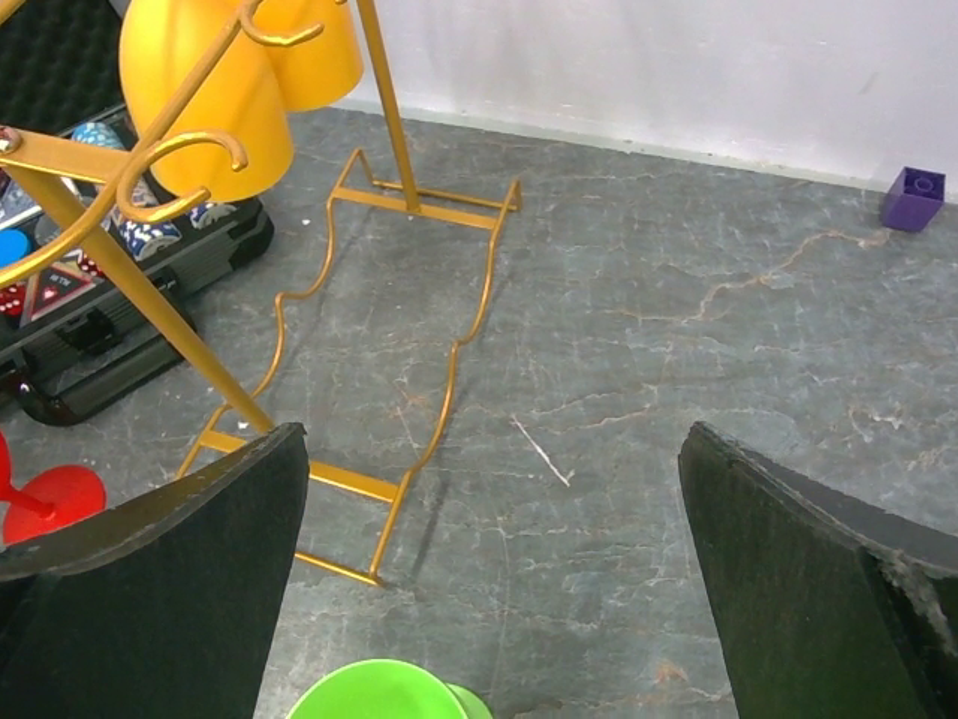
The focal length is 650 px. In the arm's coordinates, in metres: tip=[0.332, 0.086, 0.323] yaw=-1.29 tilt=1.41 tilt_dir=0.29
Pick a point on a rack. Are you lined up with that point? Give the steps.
Rack: at (42, 158)
Going straight down, the gripper lands at: (529, 629)
Gap right in the picture ≈ -0.124 m
Gap up in the picture ≈ 0.078 m
Picture right, in the arm's axes = (cos(yaw), sin(yaw)) = (cos(-1.29), sin(-1.29)) = (0.277, -0.961)
Picture up, in the arm's axes = (-sin(yaw), cos(yaw)) = (0.961, 0.277)
Move = gap right * picture right + gap up * picture up = -0.124 * (0.277, -0.961) + 0.078 * (0.961, 0.277) = (0.041, 0.141) m
Goal = tip + move = (0.332, 0.086) + (0.041, 0.141) = (0.373, 0.227) m
Distance to move = sqrt(0.041^2 + 0.141^2) = 0.147 m
Lined up (within 0.02 m)? 0.147 >= 0.02, so no
